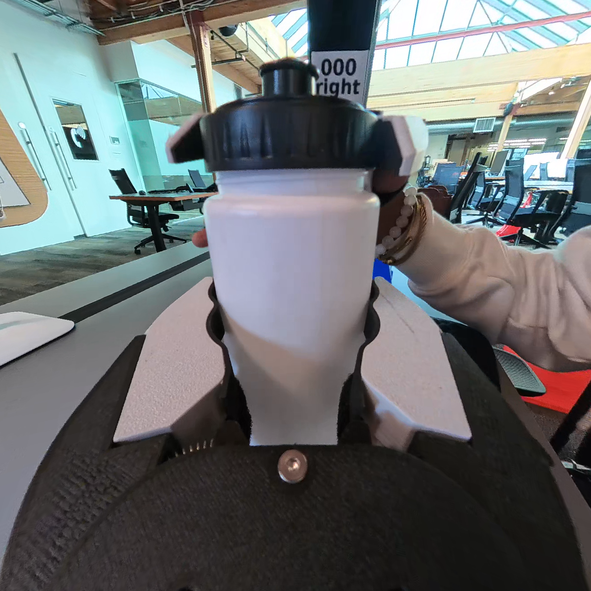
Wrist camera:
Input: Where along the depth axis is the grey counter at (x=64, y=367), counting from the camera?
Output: 28.4 centimeters
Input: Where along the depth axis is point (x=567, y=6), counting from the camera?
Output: 411.5 centimeters
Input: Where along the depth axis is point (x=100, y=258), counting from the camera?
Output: 307.8 centimeters
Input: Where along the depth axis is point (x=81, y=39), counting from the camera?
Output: 383.8 centimeters
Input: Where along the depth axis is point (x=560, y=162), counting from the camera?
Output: 408.6 centimeters
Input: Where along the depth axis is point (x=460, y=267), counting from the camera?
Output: 24.6 centimeters
